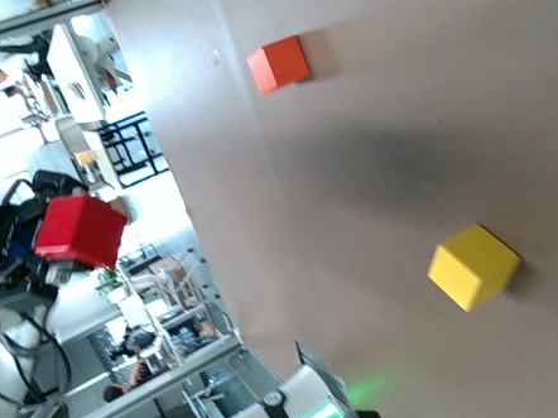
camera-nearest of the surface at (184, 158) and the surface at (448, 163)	the surface at (448, 163)
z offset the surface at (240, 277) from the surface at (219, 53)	48.4 cm
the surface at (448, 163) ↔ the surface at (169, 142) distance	100.2 cm
